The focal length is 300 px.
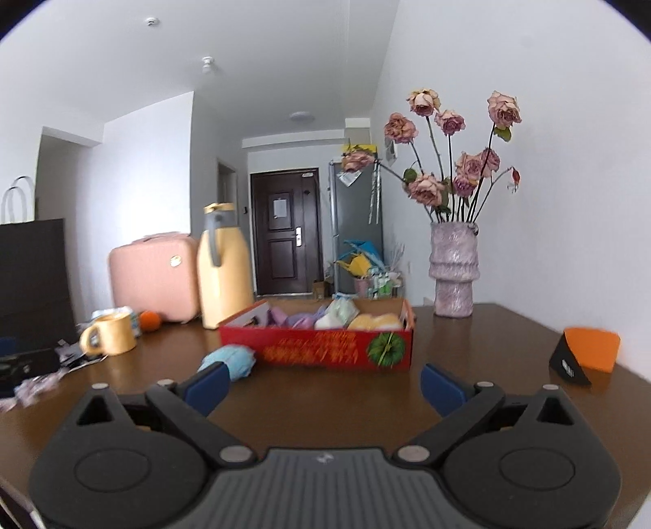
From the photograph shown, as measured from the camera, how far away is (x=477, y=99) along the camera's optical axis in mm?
761

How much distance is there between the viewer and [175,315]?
75.4cm

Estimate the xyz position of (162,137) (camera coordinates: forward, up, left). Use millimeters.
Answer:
(2591, 1676, 1763)

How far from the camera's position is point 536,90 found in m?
0.46

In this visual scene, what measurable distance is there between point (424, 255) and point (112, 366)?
1643 millimetres

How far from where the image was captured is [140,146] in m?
2.61

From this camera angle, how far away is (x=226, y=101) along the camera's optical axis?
2.93 metres

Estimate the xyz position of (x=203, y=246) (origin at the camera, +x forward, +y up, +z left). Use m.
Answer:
(0.694, 0.116, 0.303)

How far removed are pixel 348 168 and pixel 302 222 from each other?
4.41 m

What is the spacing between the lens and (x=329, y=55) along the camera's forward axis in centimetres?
212.3

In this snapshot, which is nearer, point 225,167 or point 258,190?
point 225,167

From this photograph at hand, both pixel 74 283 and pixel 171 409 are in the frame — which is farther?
pixel 74 283

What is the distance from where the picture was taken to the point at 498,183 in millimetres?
767

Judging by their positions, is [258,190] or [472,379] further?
[258,190]

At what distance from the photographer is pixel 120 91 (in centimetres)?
202.3

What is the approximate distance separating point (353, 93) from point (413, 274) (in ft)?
7.58

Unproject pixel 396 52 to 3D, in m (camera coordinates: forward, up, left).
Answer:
(1.641, 1.754, -0.504)

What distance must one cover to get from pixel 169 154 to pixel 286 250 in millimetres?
2664

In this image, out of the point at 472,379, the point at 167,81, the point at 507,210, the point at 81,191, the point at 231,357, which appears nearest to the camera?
the point at 472,379

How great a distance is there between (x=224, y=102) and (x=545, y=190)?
3582mm

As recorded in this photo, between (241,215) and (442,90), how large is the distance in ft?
12.75

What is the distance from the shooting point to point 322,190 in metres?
4.76

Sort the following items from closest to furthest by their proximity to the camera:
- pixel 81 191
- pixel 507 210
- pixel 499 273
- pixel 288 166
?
pixel 507 210, pixel 499 273, pixel 81 191, pixel 288 166
